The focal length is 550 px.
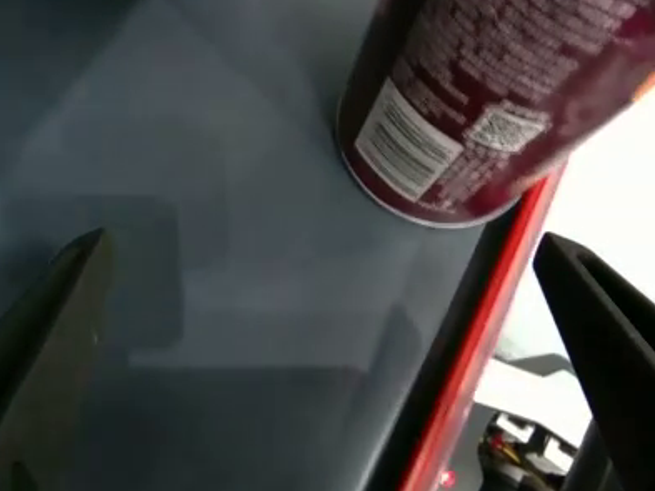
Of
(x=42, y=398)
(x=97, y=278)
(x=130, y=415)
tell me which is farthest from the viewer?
(x=130, y=415)

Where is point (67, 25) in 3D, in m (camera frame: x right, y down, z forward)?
(-0.087, -0.073, 0.179)

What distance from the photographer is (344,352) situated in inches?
6.16

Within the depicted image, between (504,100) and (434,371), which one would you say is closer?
(504,100)

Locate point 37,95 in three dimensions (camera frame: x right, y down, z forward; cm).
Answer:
(-9.2, -4.8, 17.0)

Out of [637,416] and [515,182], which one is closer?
[637,416]

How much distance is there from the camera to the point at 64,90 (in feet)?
0.563

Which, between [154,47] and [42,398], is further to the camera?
[154,47]

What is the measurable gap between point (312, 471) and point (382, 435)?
0.022 meters

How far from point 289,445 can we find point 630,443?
0.083 metres

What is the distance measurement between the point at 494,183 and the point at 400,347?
0.052 m

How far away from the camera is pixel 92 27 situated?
0.181 m

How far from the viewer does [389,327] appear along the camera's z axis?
161 millimetres

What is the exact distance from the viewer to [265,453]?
5.66 inches

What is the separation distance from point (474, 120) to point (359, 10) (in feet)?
0.305

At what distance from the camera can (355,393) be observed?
15.3 cm

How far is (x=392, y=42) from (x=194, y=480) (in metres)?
0.120

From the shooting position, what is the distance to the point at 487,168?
142 mm

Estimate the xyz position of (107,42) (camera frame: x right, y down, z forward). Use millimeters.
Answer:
(-73, -67, 180)

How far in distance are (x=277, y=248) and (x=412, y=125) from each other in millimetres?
54

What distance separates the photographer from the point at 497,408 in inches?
36.84

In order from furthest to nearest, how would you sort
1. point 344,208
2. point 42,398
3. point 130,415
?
point 344,208 > point 130,415 > point 42,398

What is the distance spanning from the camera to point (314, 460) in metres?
0.145
